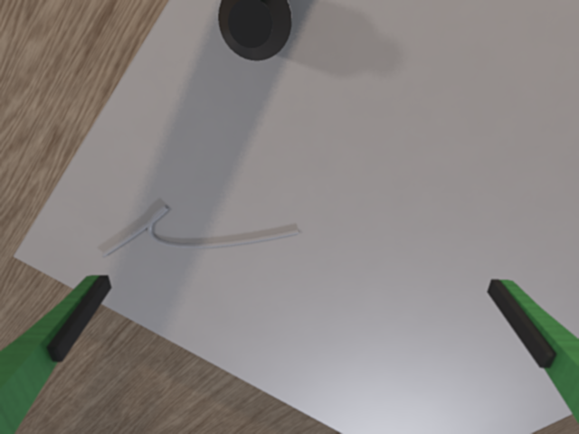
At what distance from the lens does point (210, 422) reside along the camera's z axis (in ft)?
5.639

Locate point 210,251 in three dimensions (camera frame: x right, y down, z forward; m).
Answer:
(-0.105, 0.046, 0.492)

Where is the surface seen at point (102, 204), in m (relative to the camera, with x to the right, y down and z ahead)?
(-0.230, -0.015, 0.457)

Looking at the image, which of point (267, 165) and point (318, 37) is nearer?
point (318, 37)

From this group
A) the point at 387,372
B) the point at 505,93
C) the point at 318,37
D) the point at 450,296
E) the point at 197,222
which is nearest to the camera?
the point at 318,37

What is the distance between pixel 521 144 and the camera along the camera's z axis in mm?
414

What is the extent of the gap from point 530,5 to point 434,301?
370 mm

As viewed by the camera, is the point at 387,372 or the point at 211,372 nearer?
the point at 387,372

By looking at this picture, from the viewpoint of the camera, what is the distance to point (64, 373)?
1551mm

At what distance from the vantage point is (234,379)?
5.117 feet

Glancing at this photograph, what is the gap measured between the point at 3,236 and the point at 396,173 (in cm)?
131.3

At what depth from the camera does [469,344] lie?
57.6cm

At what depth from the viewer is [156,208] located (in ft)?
1.506

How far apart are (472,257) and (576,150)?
16.9 cm

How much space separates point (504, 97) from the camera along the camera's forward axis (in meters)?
0.389

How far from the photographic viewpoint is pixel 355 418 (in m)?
0.677

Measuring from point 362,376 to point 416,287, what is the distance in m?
0.201
